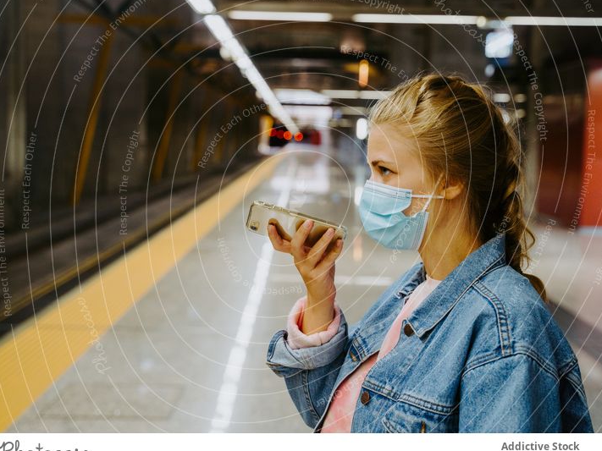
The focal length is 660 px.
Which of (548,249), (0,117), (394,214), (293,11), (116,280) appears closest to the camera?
(394,214)

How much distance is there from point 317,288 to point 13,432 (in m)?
1.18

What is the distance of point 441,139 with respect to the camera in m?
1.25

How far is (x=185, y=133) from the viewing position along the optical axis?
17099 mm

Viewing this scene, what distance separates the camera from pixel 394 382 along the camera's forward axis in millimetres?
1171

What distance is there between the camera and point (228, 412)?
318 centimetres

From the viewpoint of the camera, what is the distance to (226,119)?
59.3 ft

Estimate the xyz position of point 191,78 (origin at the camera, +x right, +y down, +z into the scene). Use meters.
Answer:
(-2.08, -2.81, 12.55)

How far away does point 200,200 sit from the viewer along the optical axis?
1148cm

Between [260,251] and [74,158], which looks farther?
[74,158]

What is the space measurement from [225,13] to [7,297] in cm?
238

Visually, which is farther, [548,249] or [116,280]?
[548,249]

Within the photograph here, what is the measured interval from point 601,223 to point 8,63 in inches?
323

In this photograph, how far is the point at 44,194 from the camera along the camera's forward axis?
1079cm

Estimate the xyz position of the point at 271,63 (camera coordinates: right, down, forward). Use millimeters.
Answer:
(-253, -1388, 5626)

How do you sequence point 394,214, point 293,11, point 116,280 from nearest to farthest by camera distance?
point 394,214 → point 293,11 → point 116,280

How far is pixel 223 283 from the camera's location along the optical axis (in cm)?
584

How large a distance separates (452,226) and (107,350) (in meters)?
3.06

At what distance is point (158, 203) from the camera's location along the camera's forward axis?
12.5m

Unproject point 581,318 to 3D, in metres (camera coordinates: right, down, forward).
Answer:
(2.06, 0.68, 4.84)

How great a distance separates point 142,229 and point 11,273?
2.41 meters

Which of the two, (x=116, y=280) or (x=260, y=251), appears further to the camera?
(x=260, y=251)

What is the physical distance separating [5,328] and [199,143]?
15.4 metres
